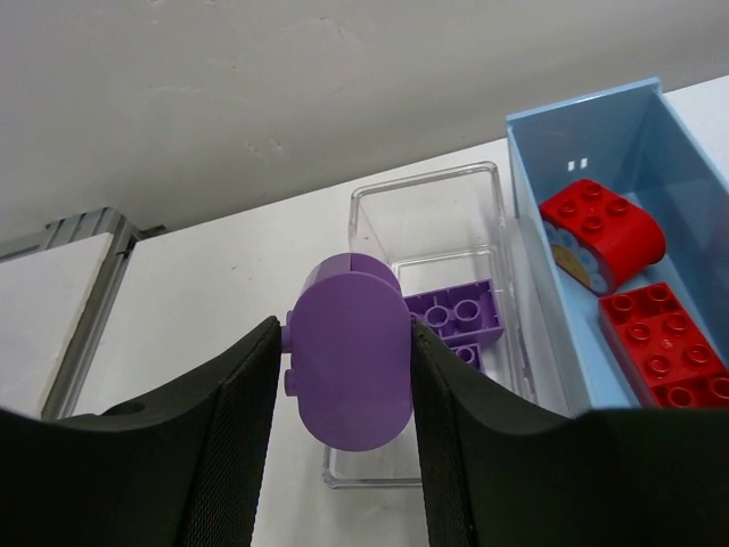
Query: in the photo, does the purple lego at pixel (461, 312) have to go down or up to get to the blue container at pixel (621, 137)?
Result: Up.
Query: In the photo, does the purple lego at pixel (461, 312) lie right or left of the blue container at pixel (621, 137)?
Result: Left.
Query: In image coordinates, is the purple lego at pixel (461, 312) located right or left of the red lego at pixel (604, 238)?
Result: Left.
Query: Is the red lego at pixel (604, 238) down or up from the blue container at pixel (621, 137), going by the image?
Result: Down.
